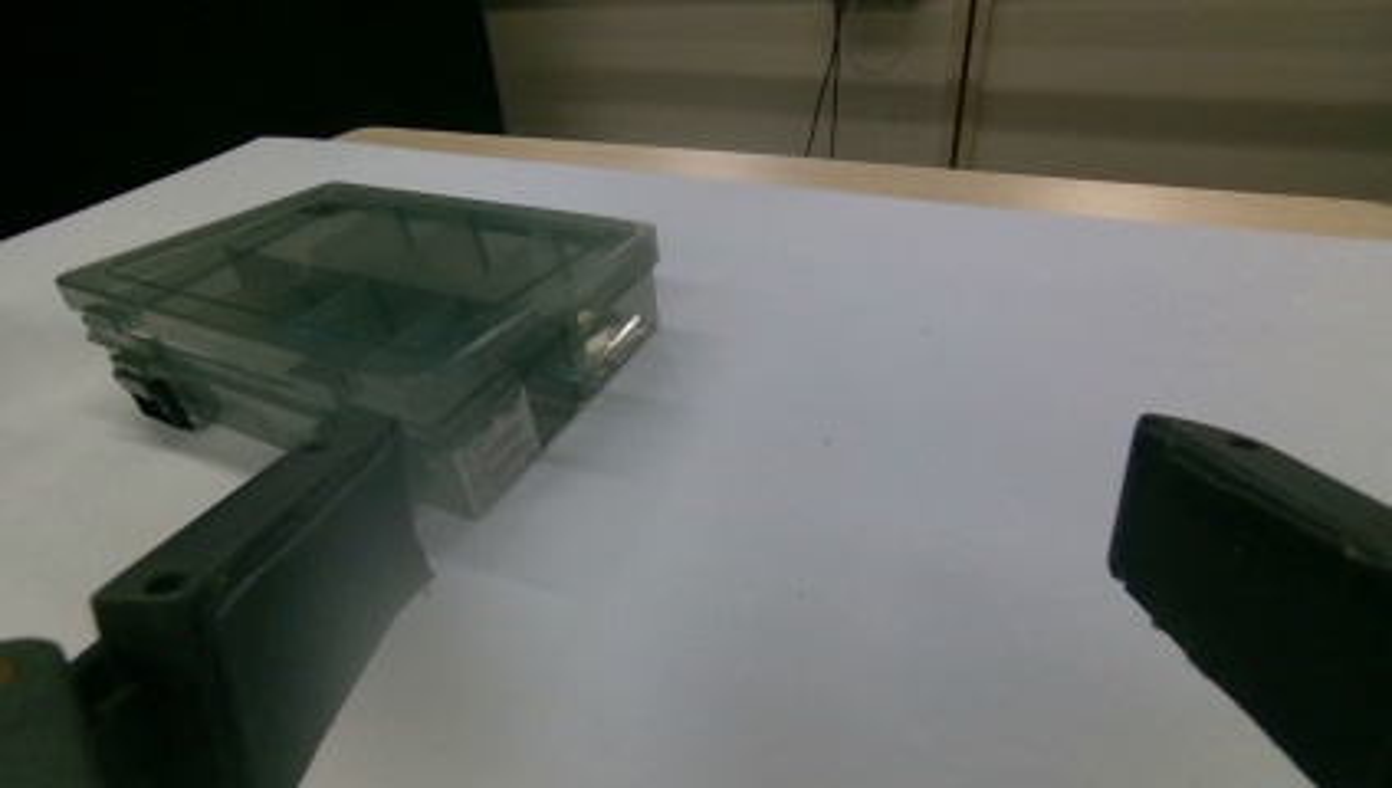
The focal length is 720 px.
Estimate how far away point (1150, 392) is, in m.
0.249
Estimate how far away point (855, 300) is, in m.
0.317
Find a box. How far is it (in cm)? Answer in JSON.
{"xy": [428, 284], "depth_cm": 28.0}
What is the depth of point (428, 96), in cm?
129.4
